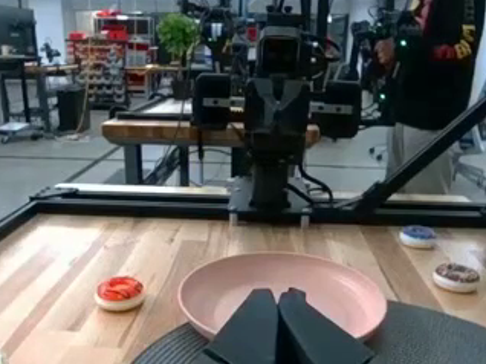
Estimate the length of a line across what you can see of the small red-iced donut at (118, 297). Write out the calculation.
True span: about 4.8 cm
Opposite edges: (95, 294), (144, 294)
Apparent span = 144 - 95 = 49 px
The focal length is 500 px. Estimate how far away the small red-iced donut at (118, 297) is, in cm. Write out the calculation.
Distance = focal length * true span / apparent span = 500 * 4.8 / 49 = 49.0 cm
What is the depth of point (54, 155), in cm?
446.3
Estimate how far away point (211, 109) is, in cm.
57.6
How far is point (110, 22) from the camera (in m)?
4.350
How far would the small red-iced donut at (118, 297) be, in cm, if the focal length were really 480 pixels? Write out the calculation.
Distance = focal length * true span / apparent span = 480 * 4.8 / 49 = 47.0 cm
